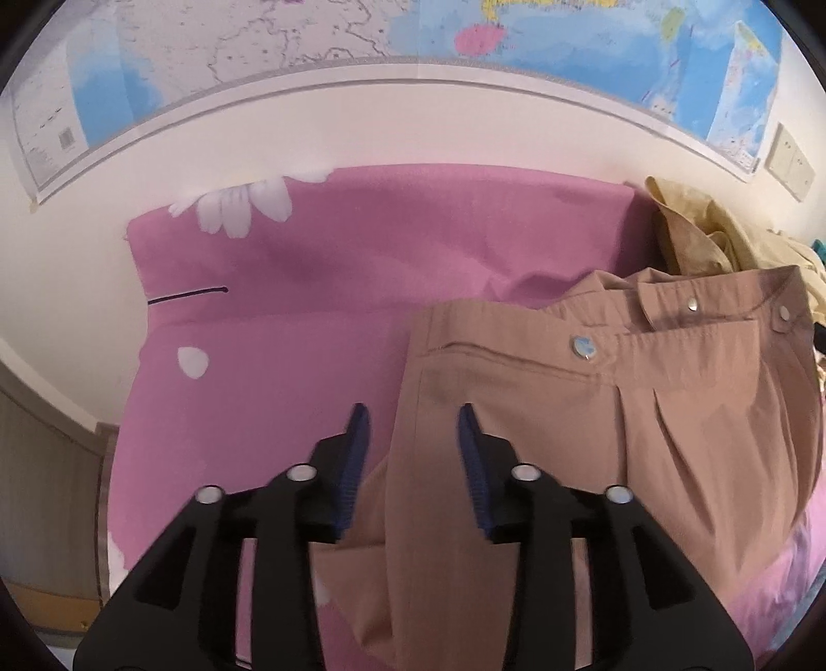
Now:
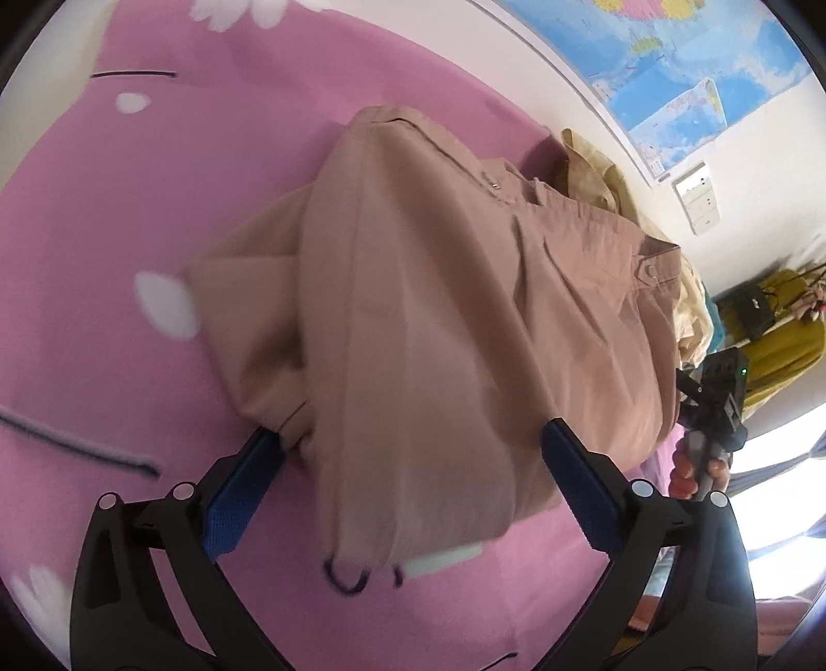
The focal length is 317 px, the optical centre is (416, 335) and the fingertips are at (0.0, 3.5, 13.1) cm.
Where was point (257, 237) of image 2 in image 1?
[356, 529]
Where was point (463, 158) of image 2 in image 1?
[543, 349]
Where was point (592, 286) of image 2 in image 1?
[716, 406]
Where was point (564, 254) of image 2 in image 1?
[678, 400]
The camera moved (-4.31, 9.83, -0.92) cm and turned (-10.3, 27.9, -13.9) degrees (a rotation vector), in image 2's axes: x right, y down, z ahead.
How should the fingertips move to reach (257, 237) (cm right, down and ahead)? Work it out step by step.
In image 1: (356, 529)
Lens distortion: too large to triangulate
Depth by eye ≈ 12.0 cm
Right of the camera ≈ -6.9 cm
Down from the camera ≈ -4.2 cm
Offset = (right, down, depth) − fingertips = (-6.9, -4.2, 12.0) − (0.0, 3.5, 13.1) = (-6.9, -7.7, -1.1) cm
Would closing now pinch that exact spot? no
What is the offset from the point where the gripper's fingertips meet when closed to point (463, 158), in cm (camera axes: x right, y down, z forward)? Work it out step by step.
In image 1: (543, 349)
Lens distortion: too large to triangulate
Depth by eye ≈ 17.2 cm
Right of the camera ≈ 2.9 cm
Down from the camera ≈ -10.9 cm
Offset = (right, down, depth) − fingertips = (2.9, -10.9, 17.2) − (0.0, 3.5, 13.1) = (2.9, -14.4, 4.1) cm
Would closing now pinch that exact spot? no
